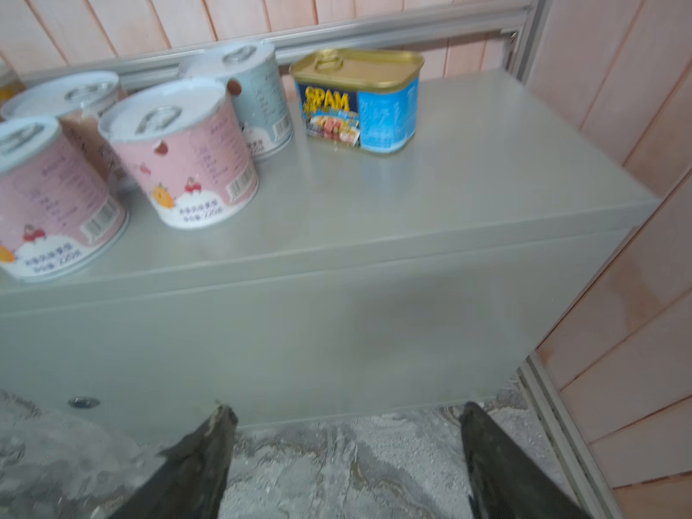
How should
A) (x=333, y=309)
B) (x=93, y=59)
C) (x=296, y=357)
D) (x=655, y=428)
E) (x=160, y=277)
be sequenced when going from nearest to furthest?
(x=160, y=277) < (x=333, y=309) < (x=296, y=357) < (x=655, y=428) < (x=93, y=59)

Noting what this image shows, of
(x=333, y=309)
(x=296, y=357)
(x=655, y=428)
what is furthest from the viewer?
(x=655, y=428)

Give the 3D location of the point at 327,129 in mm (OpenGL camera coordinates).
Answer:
(-15, 100, -236)

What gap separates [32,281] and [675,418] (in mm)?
568

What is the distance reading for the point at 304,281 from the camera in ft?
0.626

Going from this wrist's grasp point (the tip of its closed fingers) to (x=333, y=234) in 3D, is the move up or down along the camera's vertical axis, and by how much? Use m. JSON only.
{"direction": "up", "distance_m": 0.063}

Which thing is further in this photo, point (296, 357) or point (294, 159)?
point (296, 357)

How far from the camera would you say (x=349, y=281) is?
196mm

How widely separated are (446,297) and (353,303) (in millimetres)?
71

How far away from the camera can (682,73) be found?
0.254 meters

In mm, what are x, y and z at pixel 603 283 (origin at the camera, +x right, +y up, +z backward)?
(322, -28, -363)

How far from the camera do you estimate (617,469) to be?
14.98 inches

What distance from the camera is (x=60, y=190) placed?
0.526 ft

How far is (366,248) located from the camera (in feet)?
0.568

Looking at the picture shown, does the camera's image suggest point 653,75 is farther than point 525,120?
Yes

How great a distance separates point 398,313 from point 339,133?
0.470ft

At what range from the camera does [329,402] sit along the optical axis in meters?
0.377

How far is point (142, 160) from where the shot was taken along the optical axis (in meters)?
0.158

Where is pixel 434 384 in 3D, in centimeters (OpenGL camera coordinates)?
(11.0, -14.5, -36.2)

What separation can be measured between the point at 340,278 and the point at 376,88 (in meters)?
0.121

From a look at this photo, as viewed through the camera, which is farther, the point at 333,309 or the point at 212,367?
the point at 212,367

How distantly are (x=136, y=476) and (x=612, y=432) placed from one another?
653 mm

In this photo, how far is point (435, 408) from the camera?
0.431 metres

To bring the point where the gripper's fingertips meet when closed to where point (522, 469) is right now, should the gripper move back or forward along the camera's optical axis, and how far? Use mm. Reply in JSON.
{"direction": "back", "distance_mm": 28}

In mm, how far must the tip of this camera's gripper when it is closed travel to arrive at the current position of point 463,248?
126

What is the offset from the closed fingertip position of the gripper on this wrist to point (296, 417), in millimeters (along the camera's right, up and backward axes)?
(-68, -161, -320)

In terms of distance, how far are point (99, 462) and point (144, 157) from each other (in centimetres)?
50.7
